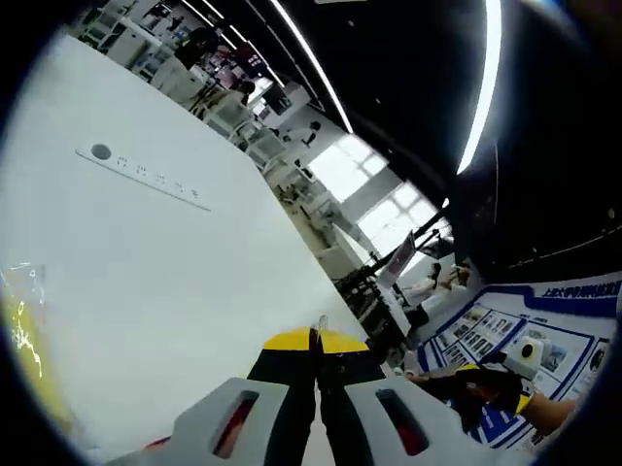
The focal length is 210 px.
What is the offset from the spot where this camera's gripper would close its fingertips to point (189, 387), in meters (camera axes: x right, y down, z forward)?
(-0.111, 0.090, -0.004)

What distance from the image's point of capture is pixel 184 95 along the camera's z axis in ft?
6.06

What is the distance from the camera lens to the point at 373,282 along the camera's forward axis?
0.74 m

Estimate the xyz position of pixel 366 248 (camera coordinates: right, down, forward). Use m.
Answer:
(1.232, 0.355, 4.770)

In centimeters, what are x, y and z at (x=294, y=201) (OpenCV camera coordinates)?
(-45.7, -72.9, 471.1)

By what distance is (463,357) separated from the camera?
178.8cm

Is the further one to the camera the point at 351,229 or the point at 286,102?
the point at 351,229

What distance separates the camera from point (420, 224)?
4495mm

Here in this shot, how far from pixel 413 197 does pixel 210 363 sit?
5289mm

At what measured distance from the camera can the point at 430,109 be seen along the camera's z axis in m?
2.40

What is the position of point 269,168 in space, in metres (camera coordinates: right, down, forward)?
(-0.771, -1.105, 3.355)

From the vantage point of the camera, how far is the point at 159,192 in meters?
0.26

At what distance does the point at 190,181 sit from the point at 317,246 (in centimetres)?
393.6

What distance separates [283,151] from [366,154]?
3269 millimetres

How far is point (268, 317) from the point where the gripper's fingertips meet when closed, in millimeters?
210

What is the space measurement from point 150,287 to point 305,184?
4.84 metres

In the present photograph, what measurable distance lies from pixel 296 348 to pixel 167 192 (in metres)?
0.34

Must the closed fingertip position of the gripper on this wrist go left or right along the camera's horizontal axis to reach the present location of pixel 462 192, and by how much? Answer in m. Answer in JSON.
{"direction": "right", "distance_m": 0.539}

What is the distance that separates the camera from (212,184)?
1.461ft

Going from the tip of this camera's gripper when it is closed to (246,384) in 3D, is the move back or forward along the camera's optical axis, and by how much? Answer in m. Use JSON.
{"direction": "back", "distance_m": 0.073}

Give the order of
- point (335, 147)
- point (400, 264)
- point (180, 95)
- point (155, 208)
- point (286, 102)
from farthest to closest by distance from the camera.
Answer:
1. point (335, 147)
2. point (286, 102)
3. point (180, 95)
4. point (400, 264)
5. point (155, 208)

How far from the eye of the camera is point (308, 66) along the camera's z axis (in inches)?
165.63

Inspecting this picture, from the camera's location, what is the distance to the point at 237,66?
220.5 centimetres

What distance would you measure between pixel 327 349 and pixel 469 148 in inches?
101.69

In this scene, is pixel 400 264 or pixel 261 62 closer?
pixel 400 264

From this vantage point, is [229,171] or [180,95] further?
[180,95]

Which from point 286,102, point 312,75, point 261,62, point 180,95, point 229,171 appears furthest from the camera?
point 312,75
